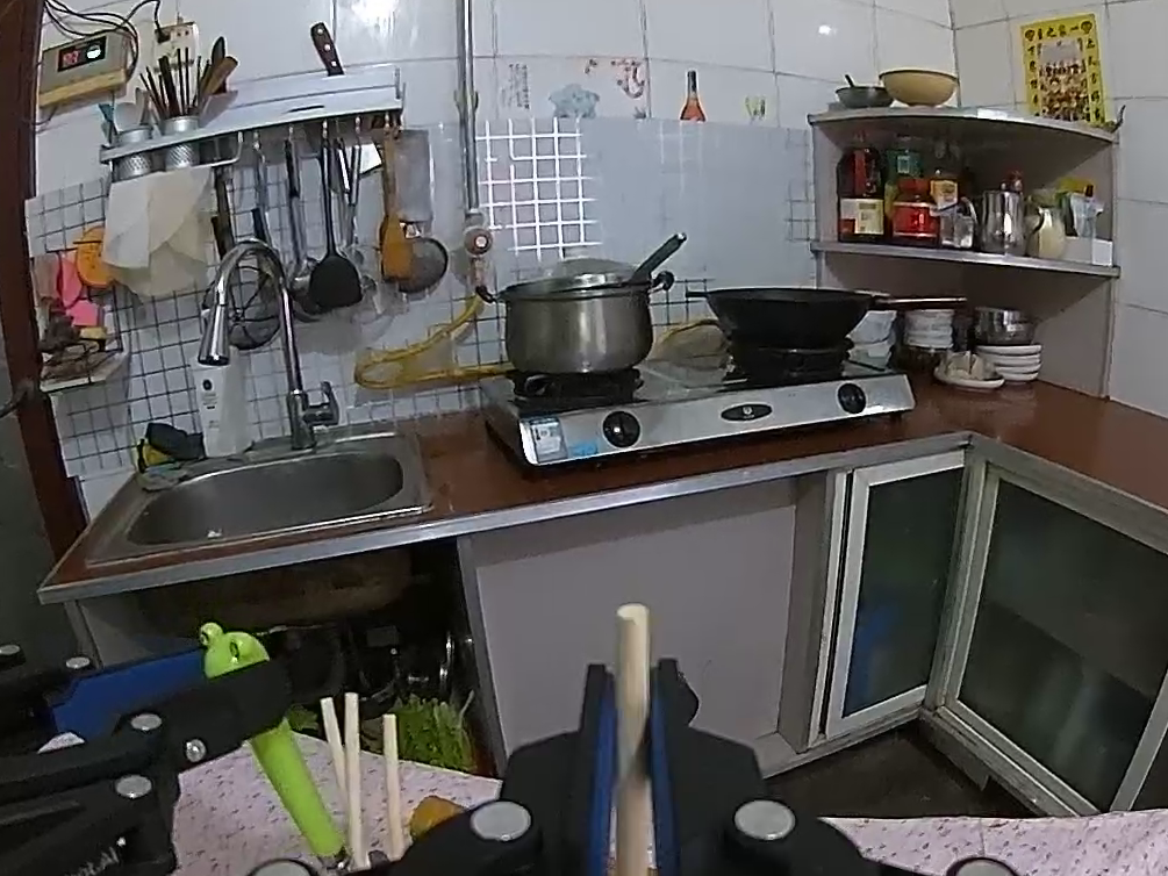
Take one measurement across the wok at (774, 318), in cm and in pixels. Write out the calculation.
True size ≈ 26.7 cm
Opposite edges: (716, 318), (861, 318)
Size in pixels = 861 - 716 = 145 px
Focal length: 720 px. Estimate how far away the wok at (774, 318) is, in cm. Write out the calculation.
Distance = focal length × true size / size in pixels = 720 × 26.7 / 145 = 132.6 cm
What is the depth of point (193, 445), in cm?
121.2
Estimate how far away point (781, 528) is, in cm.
120.4
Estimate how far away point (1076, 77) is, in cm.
126.3
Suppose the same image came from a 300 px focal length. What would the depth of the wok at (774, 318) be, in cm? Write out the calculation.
Distance = focal length × true size / size in pixels = 300 × 26.7 / 145 = 55.2 cm
